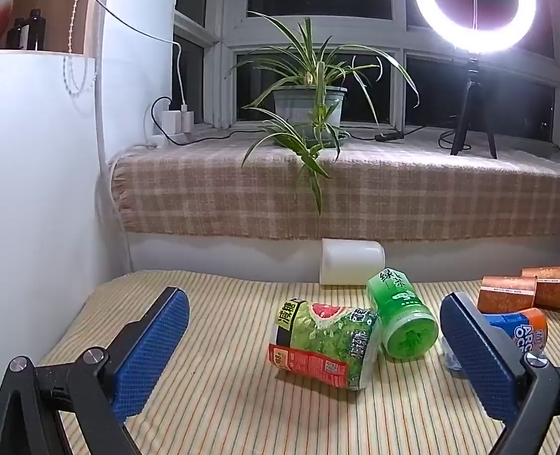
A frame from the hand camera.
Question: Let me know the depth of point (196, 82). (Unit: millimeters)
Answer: Approx. 1015 millimeters

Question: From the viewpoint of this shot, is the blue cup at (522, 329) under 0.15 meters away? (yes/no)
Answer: No

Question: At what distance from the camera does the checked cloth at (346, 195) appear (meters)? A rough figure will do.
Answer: Approx. 0.45 meters

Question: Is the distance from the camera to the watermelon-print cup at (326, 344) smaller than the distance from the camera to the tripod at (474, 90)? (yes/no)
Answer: Yes

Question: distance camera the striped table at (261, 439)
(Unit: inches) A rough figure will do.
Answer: Approx. 9 inches

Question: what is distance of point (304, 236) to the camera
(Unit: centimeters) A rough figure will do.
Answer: Approx. 48 centimeters

